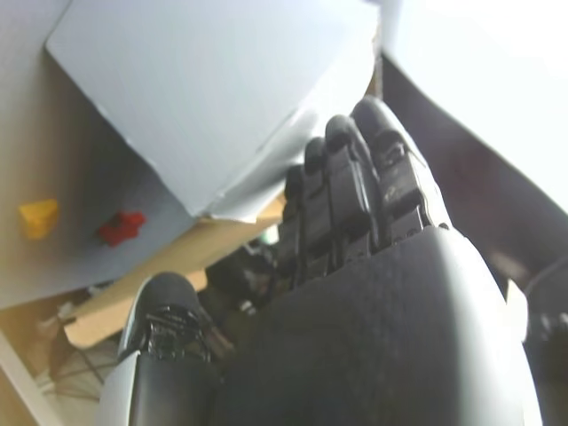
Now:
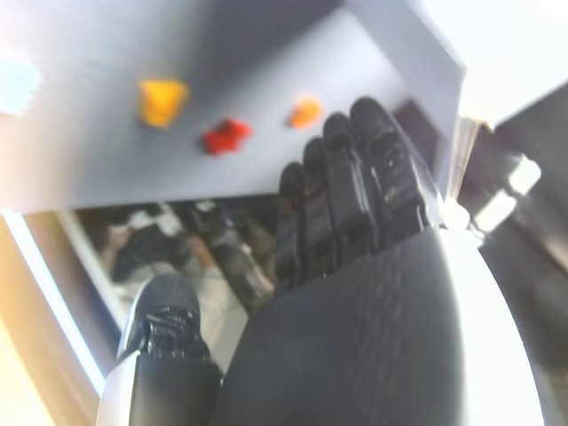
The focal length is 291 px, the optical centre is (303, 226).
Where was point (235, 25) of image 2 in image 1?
[96, 154]
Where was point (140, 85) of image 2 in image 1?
[20, 210]
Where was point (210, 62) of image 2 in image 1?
[82, 181]
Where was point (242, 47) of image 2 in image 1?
[109, 165]
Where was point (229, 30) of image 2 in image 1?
[91, 158]
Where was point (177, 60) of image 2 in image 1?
[47, 187]
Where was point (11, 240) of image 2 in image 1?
out of view
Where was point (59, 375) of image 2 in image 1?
out of view
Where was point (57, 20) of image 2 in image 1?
out of view
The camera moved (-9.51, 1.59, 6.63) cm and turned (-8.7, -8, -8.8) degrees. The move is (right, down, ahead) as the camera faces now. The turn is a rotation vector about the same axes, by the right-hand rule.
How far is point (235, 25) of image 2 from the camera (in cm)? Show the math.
Same point in image 1: (96, 154)
Lens distortion: small
Corrected for the turn = (96, 154) rotated by (8.7, 8, 8.8) degrees = (158, 86)
Disparity in x = 158 - 235 = -77 px
Pixels from centre = 158 - 303 = -145 px
Depth = (focal length * move right - pixels from centre * move ahead) / disparity = (291 * (-9.51) - (-145) * 6.63) / (-77) = (-2767.41 - (-961.35)) / (-77) = -1806.06 / (-77) = 23.5 cm
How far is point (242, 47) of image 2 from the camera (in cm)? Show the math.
Same point in image 1: (109, 165)
Lens distortion: small
Corrected for the turn = (109, 165) rotated by (8.7, 8, 8.8) degrees = (169, 98)
Disparity in x = 169 - 242 = -73 px
Pixels from centre = 169 - 303 = -134 px
Depth = (focal length * move right - pixels from centre * move ahead) / disparity = (291 * (-9.51) - (-134) * 6.63) / (-73) = (-2767.41 - (-888.42)) / (-73) = -1878.99 / (-73) = 25.7 cm
